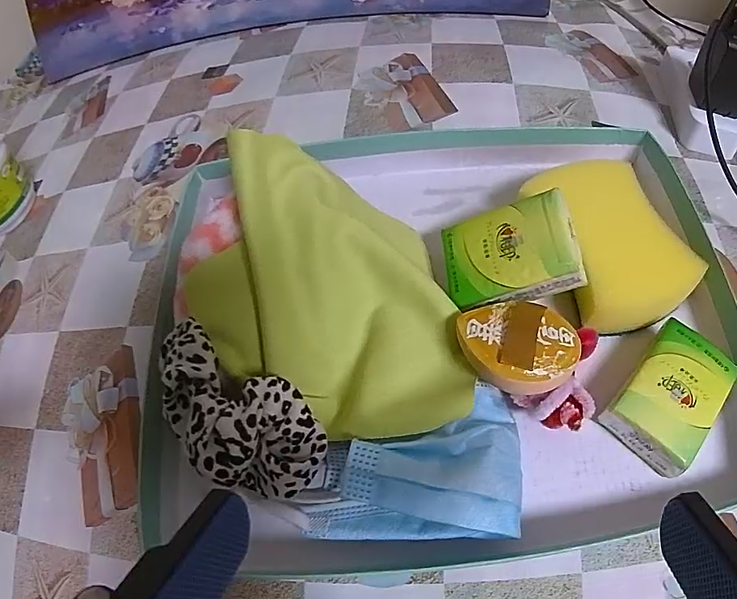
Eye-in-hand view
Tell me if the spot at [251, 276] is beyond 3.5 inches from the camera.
yes
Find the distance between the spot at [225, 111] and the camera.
Around 14.7 inches.
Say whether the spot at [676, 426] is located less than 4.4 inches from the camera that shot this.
no
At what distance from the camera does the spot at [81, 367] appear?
Approximately 10.6 inches.
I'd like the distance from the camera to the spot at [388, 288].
Around 8.7 inches.
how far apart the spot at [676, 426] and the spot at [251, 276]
Just about 7.7 inches.
